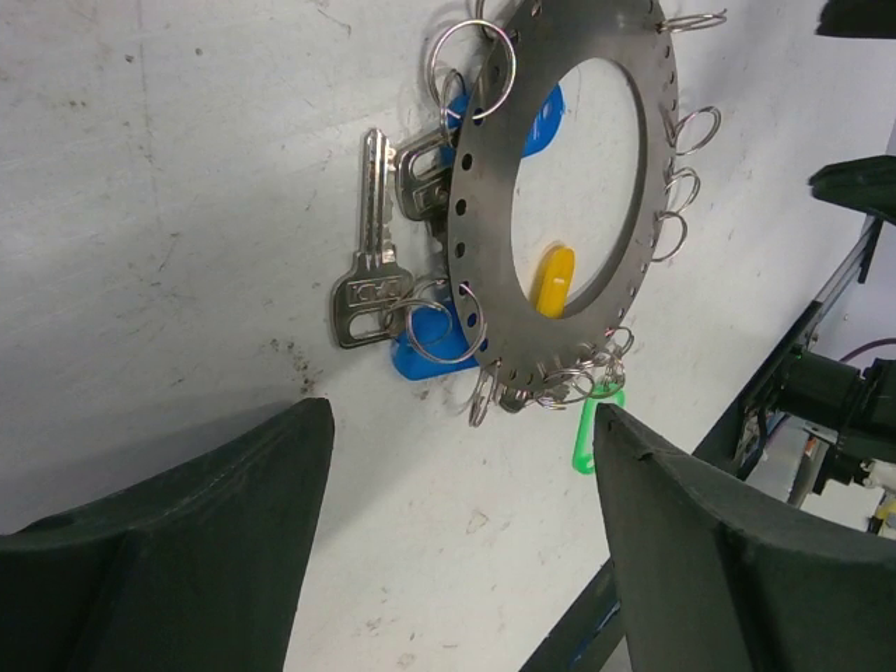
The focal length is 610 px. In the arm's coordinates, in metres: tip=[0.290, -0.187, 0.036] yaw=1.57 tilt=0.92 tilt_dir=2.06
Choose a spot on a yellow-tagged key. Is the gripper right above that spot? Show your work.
Yellow-tagged key: pixel (557, 265)
Where the gripper would land: (380, 369)
Gap right in the image ≈ 0.078 m
Gap up in the image ≈ 0.009 m
Image right, in the arm's axes = (cos(yaw), sin(yaw)) = (cos(1.57), sin(1.57)) = (0.001, 1.000)
Image up, in the arm's axes = (-sin(yaw), cos(yaw)) = (-1.000, 0.001)
Move = gap right × image right + gap up × image up = 0.078 × (0.001, 1.000) + 0.009 × (-1.000, 0.001) = (-0.009, 0.078) m
New position = tip + move = (0.290, -0.187) + (-0.009, 0.078) = (0.281, -0.109) m
Length of the move = √((-0.009)² + 0.078²) = 0.079 m
Lined up (within 0.02 m)? 0.079 ≥ 0.02, so no
